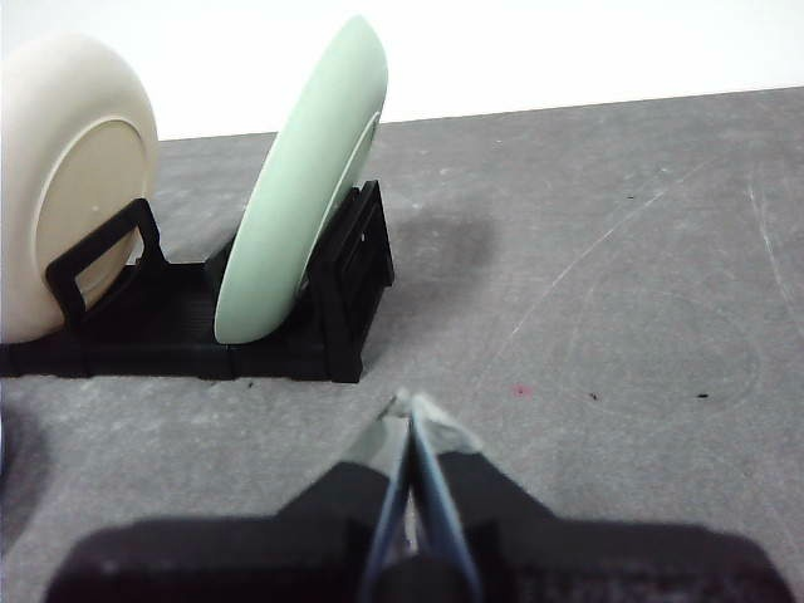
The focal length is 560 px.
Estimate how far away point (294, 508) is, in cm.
8.2
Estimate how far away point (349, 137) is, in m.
0.267
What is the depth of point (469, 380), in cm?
31.9
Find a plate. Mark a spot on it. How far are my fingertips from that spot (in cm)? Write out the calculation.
Where the fingertips would meet: at (416, 435), depth ~ 12.3 cm
Plate: at (317, 156), depth ~ 24.9 cm
Forward = object depth - fingertip depth = 24.9 - 12.3 = 12.6 cm
Right of the fingertips ~ -4.3 cm
Down from the fingertips ~ -9.3 cm
Straight-line distance = sqrt(forward**2 + right**2 + down**2) = sqrt(12.6**2 + (-4.3)**2 + (-9.3)**2) = 16.2 cm
